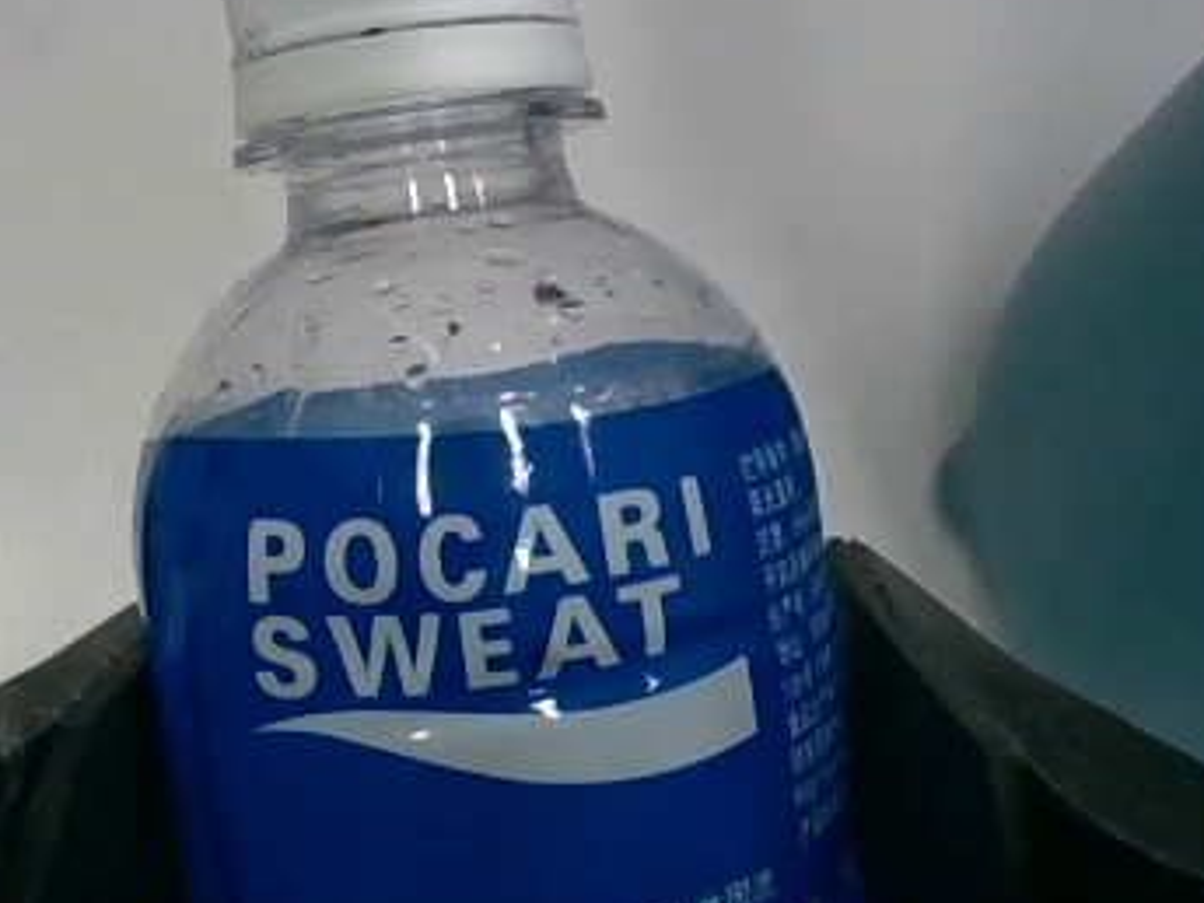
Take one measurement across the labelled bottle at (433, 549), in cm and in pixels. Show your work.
Real size ~ 5.2 cm
Endpoints: (145, 579), (818, 511)
Size in pixels = sqrt((818 - 145)**2 + (579 - 511)**2) = 676 px
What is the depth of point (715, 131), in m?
0.398
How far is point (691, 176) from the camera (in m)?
0.392
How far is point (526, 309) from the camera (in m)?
0.102
